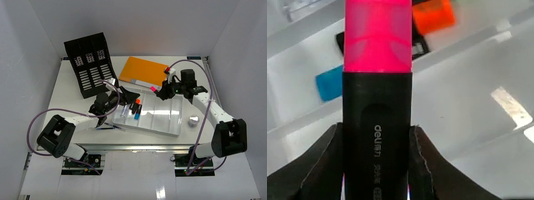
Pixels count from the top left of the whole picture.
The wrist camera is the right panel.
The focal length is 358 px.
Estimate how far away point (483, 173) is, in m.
0.290
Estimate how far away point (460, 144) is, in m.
0.297
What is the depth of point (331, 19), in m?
0.333
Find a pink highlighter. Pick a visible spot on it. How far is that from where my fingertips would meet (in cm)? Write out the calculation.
Where the fingertips would meet: pixel (377, 134), depth ≈ 14.9 cm
Pink highlighter: pixel (376, 45), depth ≈ 13.1 cm
Forward = object depth - fingertip depth = 13.1 - 14.9 = -1.8 cm
Right of the fingertips ≈ 0.0 cm
Down from the fingertips ≈ -3.5 cm
Distance = √(forward² + right² + down²) = √((-1.8)² + 0.0² + (-3.5)²) = 3.9 cm
